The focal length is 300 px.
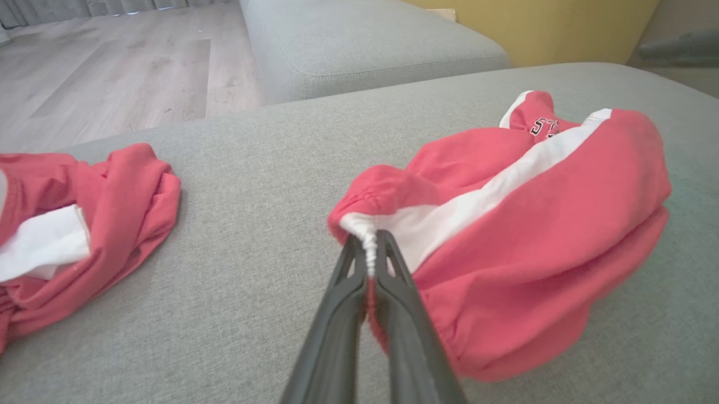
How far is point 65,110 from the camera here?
4.168 feet

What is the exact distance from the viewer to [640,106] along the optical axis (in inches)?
15.06

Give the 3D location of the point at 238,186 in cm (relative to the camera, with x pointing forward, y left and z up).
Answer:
(26.0, 10.5, 1.3)

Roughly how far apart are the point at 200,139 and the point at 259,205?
0.15 meters

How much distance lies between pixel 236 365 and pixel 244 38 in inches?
93.38

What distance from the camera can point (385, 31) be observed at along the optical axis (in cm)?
71.3

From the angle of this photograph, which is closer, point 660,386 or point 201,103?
point 660,386

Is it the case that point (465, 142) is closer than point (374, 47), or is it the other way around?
point (465, 142)

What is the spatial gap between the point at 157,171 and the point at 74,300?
0.381ft

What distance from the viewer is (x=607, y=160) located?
193mm

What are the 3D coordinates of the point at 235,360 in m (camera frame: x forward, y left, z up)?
(0.160, 0.069, -0.088)

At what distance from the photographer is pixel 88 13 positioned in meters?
2.77

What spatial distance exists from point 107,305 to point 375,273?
7.75 inches

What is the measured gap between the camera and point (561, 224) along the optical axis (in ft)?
0.50

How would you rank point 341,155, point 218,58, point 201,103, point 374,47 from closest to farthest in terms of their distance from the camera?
point 341,155 → point 374,47 → point 201,103 → point 218,58

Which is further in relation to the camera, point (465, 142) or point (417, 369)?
point (465, 142)

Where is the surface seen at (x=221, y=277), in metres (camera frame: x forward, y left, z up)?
(0.195, 0.091, -0.050)

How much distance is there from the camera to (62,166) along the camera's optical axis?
0.24 m

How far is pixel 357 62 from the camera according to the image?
0.62 m

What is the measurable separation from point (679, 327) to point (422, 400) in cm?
24.1

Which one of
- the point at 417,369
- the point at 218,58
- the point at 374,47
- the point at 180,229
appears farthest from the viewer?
the point at 218,58

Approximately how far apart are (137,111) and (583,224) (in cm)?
156.3

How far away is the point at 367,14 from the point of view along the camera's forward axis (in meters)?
0.82
